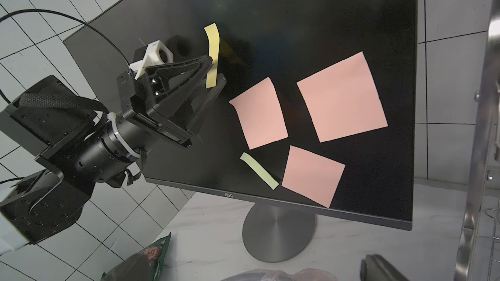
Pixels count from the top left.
Please work out how wide the pink sticky note at (339, 91) is.
I'd put it at 77 mm.
